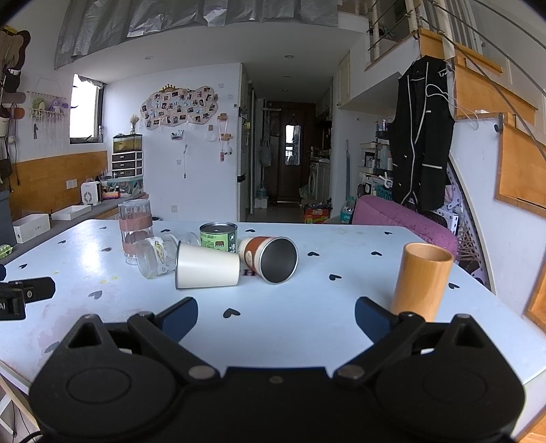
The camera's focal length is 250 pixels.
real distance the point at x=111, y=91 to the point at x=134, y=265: 3.11m
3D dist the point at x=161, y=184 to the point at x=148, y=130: 0.66m
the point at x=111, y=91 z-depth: 2.25m
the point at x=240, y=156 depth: 2.63m
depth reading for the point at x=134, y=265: 0.48m
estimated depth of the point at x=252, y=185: 3.87m
